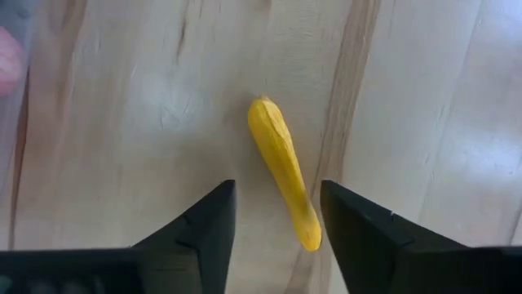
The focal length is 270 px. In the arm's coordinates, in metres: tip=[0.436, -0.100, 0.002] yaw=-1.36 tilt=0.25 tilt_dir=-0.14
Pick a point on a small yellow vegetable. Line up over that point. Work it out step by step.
Small yellow vegetable: pixel (283, 170)
Going straight down, the gripper lands at: (286, 191)
Error right in the picture ≈ -0.001 m
Error up in the picture ≈ 0.009 m
Picture right, in the arm's axes = (cos(yaw), sin(yaw)) = (cos(-1.36), sin(-1.36)) = (0.209, -0.978)
Picture up, in the arm's axes = (-sin(yaw), cos(yaw)) = (0.978, 0.209)
Move = error right × picture right + error up × picture up = -0.001 × (0.209, -0.978) + 0.009 × (0.978, 0.209) = (0.009, 0.003) m
Target = tip + move = (0.436, -0.100) + (0.009, 0.003) = (0.445, -0.097) m
Distance to move = √(0.009² + 0.003²) = 0.009 m
Lined up to begin with (within 0.02 m)? 0.009 < 0.02, so yes
